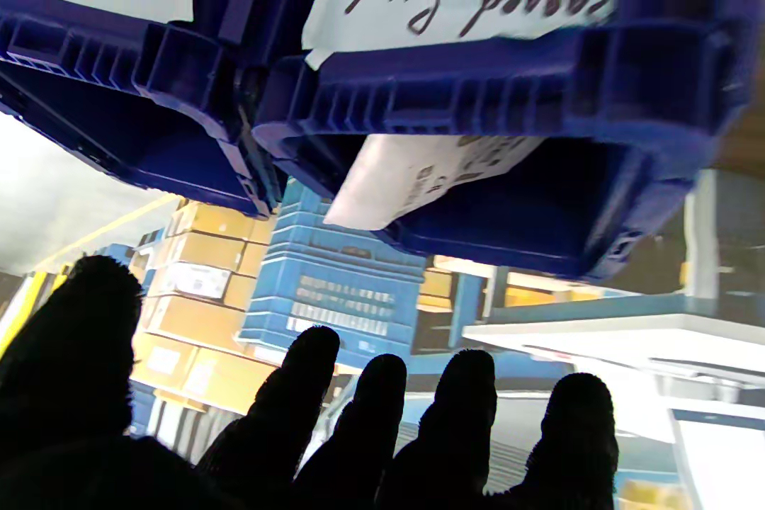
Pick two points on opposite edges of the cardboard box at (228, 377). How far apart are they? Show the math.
Physical size ≈ 6.0 cm
Endpoints: (220, 408), (235, 355)
Size in pixels = √((235 − 220)² + (408 − 355)²) = 55 px
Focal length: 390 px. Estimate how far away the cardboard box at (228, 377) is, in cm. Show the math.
Distance from the camera = focal length × physical size ÷ size in pixels = 390 × 6.0 ÷ 55 = 42.5 cm
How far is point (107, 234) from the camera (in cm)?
54.2
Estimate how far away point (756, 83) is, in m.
0.27
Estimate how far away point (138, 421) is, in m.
0.46
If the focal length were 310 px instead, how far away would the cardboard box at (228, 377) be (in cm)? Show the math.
Distance from the camera = focal length × physical size ÷ size in pixels = 310 × 6.0 ÷ 55 = 33.8 cm
